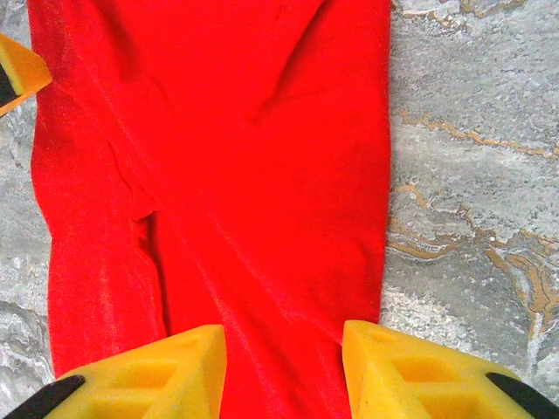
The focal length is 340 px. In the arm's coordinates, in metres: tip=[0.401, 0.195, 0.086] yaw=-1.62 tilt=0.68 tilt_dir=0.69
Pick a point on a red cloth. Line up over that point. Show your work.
Red cloth: pixel (212, 150)
Where the gripper would land: (350, 296)
Gap right in the image ≈ -0.069 m
Gap up in the image ≈ 0.071 m
Image right, in the arm's axes = (cos(yaw), sin(yaw)) = (cos(-1.62), sin(-1.62)) = (-0.049, -0.999)
Image up, in the arm's axes = (-sin(yaw), cos(yaw)) = (0.999, -0.049)
Move = gap right × image right + gap up × image up = -0.069 × (-0.049, -0.999) + 0.071 × (0.999, -0.049) = (0.074, 0.065) m
Target = tip + move = (0.401, 0.195) + (0.074, 0.065) = (0.475, 0.260) m
Distance to move = √(0.074² + 0.065²) = 0.098 m
Lined up before the move (within 0.02 m)? 0.098 ≥ 0.02, so no
